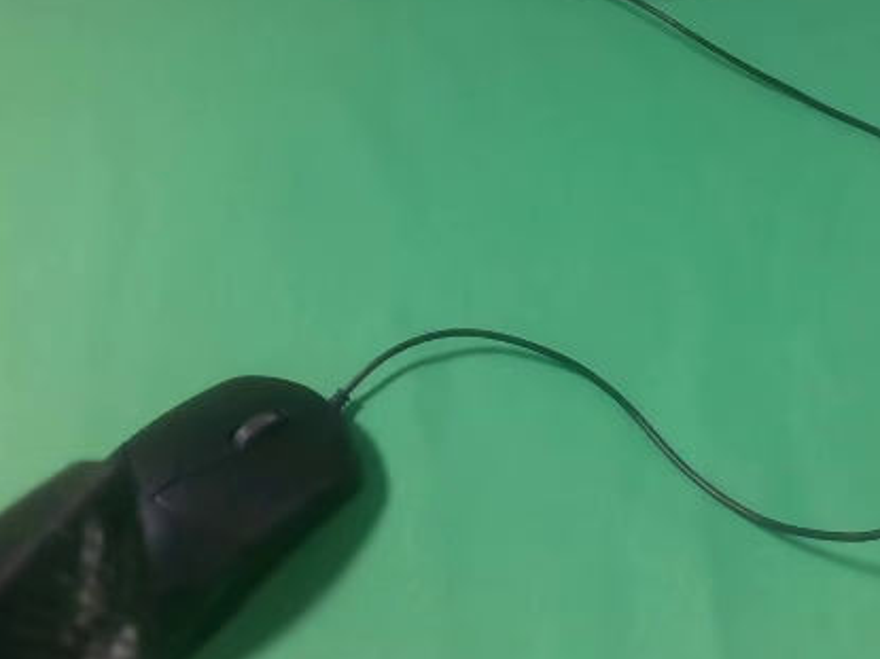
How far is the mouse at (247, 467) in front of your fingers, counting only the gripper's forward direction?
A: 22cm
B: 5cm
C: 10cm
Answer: A
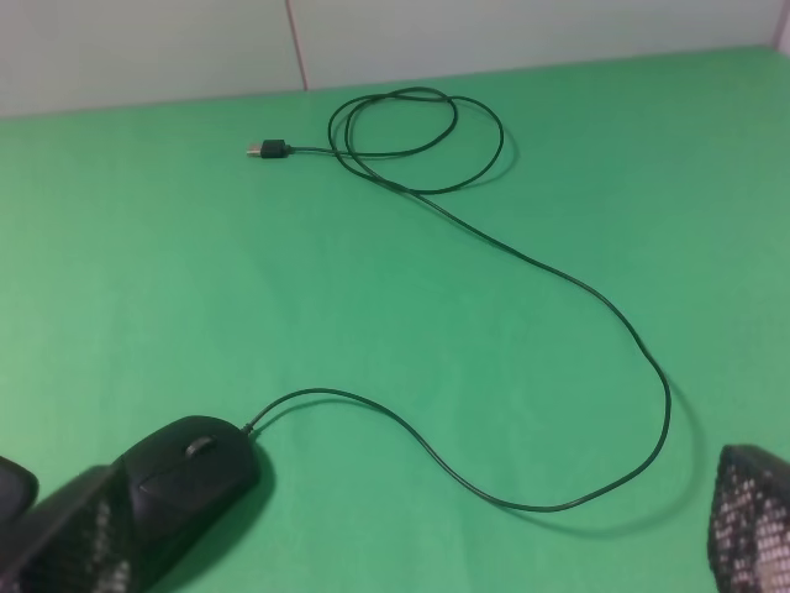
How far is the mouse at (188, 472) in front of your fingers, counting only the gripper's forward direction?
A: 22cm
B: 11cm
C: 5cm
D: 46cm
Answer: A
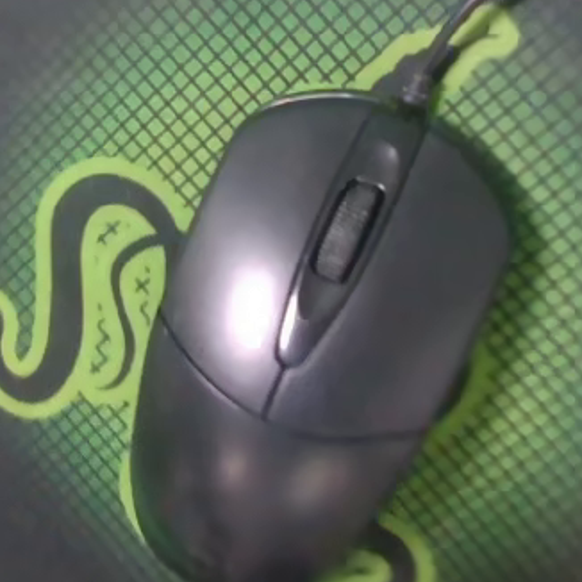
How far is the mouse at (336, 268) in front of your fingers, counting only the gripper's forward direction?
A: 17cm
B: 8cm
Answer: B
